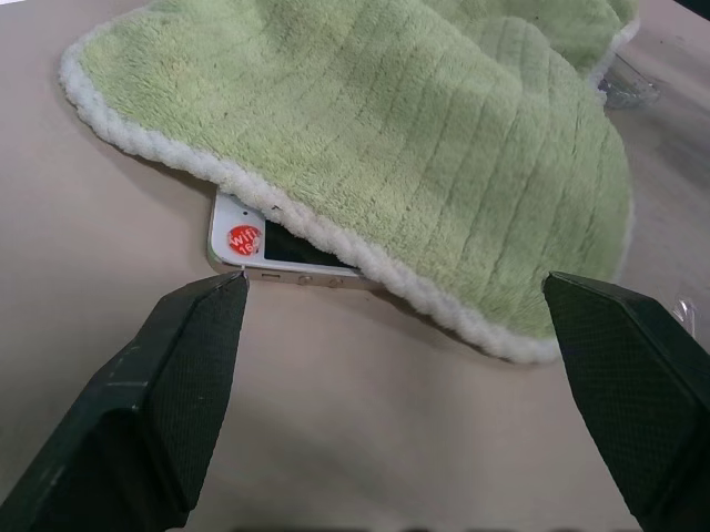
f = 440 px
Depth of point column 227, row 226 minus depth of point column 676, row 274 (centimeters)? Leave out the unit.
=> -4
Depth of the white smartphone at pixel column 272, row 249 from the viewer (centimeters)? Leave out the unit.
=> 14
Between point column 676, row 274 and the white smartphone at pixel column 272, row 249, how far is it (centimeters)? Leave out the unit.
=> 17
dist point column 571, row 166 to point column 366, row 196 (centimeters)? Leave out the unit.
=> 7
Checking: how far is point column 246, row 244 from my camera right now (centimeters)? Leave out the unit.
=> 13
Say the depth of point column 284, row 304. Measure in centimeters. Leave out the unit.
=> 13
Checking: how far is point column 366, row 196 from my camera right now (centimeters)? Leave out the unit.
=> 14
